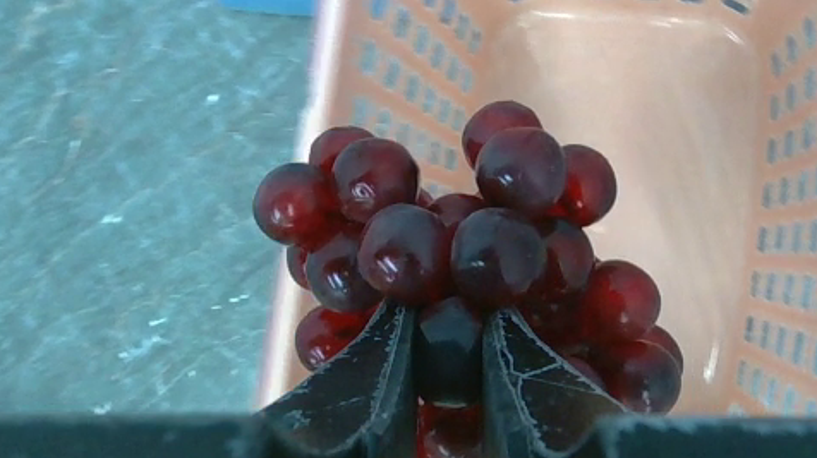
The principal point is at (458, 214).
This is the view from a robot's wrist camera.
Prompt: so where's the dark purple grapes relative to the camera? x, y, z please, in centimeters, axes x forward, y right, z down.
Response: (12.0, 0.8, 0.6)

